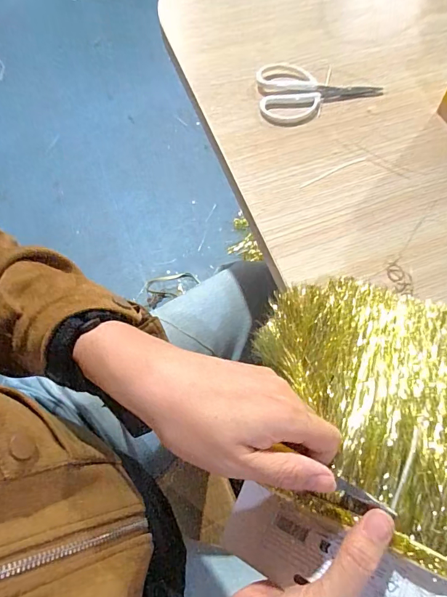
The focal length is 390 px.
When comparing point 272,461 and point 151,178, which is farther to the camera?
point 151,178

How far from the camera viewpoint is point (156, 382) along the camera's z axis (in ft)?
0.748

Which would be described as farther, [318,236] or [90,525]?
[318,236]

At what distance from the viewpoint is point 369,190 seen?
405mm

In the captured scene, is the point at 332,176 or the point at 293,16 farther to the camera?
the point at 293,16

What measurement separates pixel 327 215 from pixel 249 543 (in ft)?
1.000

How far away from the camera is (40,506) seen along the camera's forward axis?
224 millimetres

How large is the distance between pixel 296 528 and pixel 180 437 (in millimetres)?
117

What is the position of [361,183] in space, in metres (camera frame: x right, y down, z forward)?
(0.146, -0.116, 0.409)

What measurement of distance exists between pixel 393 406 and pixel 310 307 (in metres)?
0.113

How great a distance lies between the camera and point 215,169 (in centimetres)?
141.8

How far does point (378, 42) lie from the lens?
20.63 inches

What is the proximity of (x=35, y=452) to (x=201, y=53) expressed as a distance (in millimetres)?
488

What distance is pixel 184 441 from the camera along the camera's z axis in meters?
0.219

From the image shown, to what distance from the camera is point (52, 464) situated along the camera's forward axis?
0.230 meters

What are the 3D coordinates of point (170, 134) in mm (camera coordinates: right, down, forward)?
(-178, -574, 1498)

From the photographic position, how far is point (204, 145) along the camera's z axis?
1440mm

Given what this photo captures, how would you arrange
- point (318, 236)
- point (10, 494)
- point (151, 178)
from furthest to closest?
point (151, 178) > point (318, 236) > point (10, 494)

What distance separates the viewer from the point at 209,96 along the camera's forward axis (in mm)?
480

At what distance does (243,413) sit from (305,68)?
43.9 centimetres

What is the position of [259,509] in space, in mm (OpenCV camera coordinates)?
(28, 162, 275)

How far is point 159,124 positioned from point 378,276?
1365 mm

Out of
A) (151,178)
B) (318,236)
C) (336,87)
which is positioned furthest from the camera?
(151,178)
